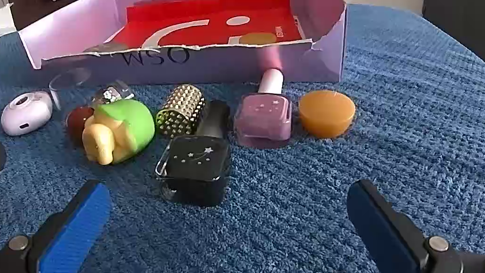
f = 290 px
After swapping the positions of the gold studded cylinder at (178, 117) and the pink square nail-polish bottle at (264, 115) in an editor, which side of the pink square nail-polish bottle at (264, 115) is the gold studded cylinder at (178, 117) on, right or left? Right
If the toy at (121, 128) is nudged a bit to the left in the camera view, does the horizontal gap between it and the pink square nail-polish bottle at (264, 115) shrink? No
